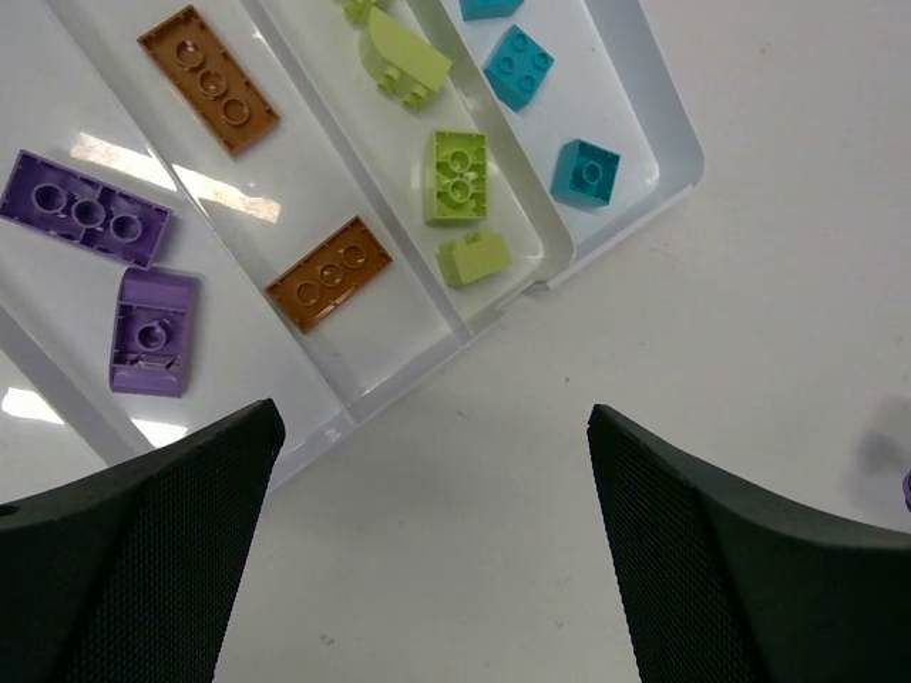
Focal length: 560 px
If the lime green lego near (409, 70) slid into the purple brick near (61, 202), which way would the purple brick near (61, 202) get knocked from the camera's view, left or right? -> left
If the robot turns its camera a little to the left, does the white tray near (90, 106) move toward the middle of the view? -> yes
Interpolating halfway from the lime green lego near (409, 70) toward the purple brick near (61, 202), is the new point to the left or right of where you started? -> left
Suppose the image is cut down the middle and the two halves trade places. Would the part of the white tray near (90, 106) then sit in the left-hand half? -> no
